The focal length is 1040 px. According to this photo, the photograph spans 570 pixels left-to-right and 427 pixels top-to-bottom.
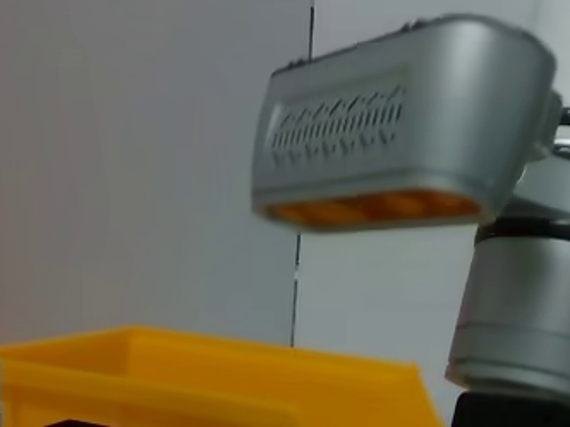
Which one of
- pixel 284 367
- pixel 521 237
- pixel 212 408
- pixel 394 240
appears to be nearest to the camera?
pixel 521 237

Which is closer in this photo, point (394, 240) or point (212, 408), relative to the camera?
point (212, 408)

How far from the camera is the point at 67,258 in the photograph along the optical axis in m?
0.669

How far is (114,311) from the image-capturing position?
711mm

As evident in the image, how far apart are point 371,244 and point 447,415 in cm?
16.2

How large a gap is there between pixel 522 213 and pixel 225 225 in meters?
0.530

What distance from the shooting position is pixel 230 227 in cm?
82.9

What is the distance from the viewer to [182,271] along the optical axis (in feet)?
2.549

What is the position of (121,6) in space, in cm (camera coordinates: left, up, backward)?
(10.5, 13.4, -70.0)

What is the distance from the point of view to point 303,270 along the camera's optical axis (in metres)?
0.929

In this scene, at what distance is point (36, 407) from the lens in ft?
1.613

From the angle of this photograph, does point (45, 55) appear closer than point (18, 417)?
No

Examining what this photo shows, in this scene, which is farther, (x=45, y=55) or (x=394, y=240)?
(x=394, y=240)

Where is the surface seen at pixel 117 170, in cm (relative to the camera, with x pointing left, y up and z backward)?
(11.0, 2.8, -70.6)

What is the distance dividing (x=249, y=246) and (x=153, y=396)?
40.4cm

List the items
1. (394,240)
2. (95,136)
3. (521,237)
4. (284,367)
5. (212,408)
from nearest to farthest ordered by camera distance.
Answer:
1. (521,237)
2. (212,408)
3. (284,367)
4. (95,136)
5. (394,240)

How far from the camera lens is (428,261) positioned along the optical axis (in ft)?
2.907

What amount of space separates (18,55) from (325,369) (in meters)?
0.253

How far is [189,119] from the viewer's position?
773 millimetres

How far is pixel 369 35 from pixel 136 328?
1.266 ft

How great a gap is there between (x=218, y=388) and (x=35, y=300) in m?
0.131

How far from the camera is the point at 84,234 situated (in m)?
0.681

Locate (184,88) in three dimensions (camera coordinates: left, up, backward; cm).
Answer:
(7.1, 8.9, -76.4)
